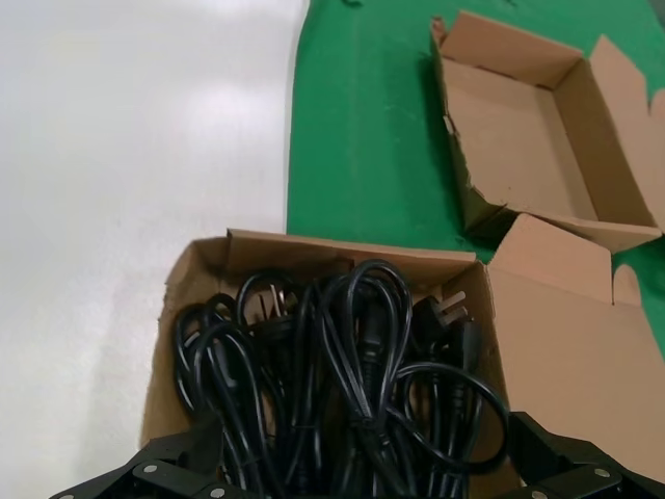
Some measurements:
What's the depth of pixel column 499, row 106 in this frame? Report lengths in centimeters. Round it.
Approximately 47 centimetres.
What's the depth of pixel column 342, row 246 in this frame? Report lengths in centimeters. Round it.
Approximately 27 centimetres.
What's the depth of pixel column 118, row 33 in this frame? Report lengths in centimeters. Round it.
Approximately 36 centimetres.
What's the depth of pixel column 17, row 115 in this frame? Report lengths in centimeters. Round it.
Approximately 30 centimetres.
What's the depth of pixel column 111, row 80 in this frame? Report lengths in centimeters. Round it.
Approximately 33 centimetres.
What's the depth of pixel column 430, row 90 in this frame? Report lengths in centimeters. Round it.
Approximately 45 centimetres.
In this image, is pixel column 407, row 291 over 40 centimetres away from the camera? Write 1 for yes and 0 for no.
0
